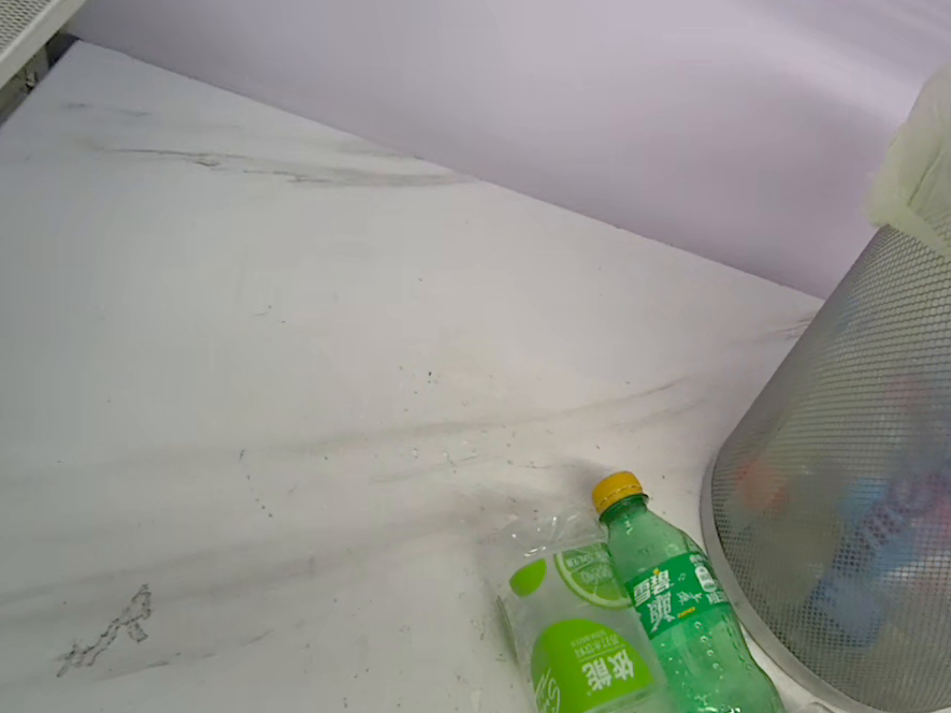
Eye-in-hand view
(1) In the camera image, is the green bottle near column 729, row 712 up or down from the yellow cap near column 621, row 483?
Solution: Down
(2) in the image, relative to the green bottle near column 729, row 712, is the lime-green label near column 586, row 663 left or right?
Solution: Left
(3) Relative to the lime-green label near column 586, row 663, is the yellow cap near column 621, row 483 up or down in the image?
Solution: Up
(4) Does the lime-green label near column 586, row 663 measure narrower than 7 centimetres? Reply YES or NO.
Solution: YES
(5) Which horizontal direction should the yellow cap near column 621, row 483 be moved so that it is in the centre of the image, not off to one side?
Solution: Left
